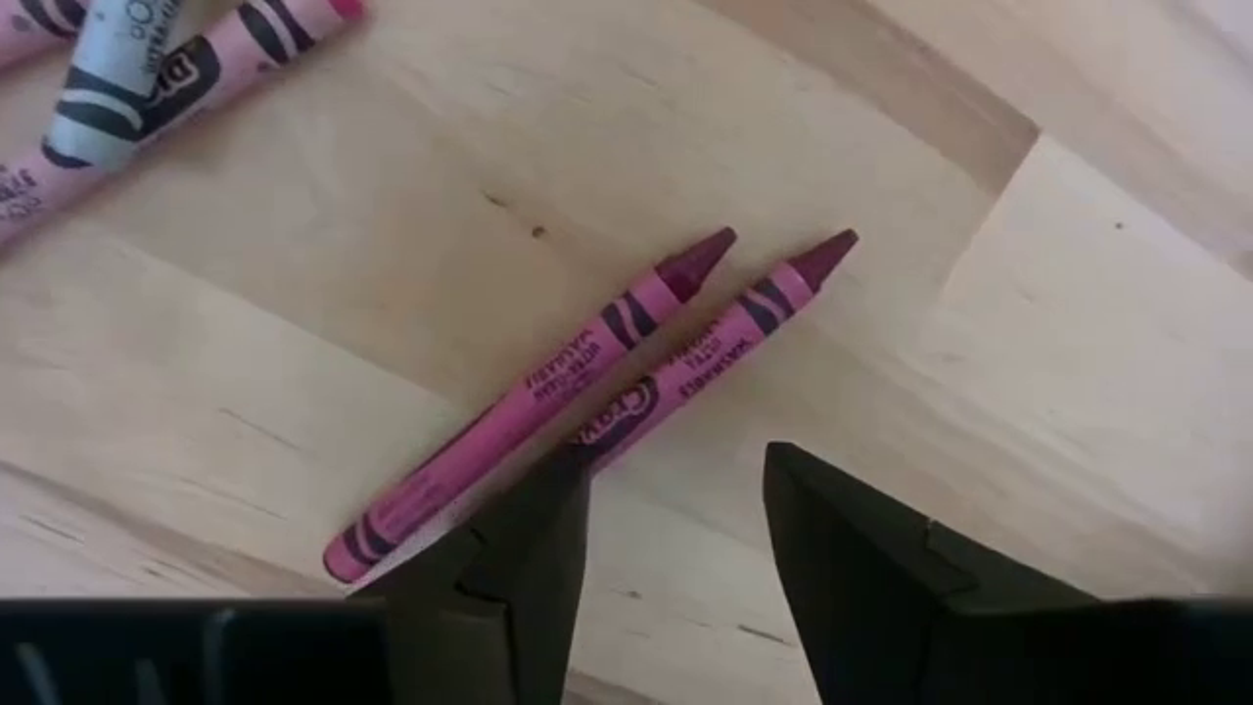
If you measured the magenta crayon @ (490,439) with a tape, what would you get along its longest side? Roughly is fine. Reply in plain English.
From one end to the other, the magenta crayon @ (490,439) is roughly 9 centimetres.
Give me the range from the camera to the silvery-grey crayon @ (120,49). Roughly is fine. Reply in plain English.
As far as I can tell, the silvery-grey crayon @ (120,49) is 8 centimetres from the camera.
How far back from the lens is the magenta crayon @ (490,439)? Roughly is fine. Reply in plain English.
In camera coordinates, the magenta crayon @ (490,439) has a depth of 11 centimetres.
